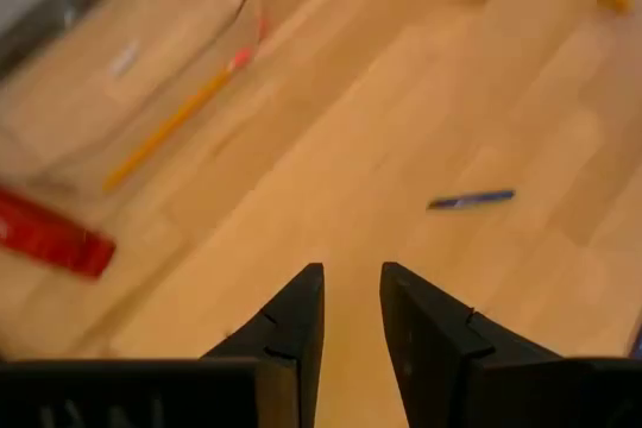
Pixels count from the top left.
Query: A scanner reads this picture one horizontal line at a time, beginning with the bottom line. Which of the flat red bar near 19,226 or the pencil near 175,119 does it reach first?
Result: The flat red bar.
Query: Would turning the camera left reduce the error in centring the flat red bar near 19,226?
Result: Yes.
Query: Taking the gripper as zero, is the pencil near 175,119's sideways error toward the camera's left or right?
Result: Left.
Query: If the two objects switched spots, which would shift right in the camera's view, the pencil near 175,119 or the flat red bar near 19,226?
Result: The flat red bar.
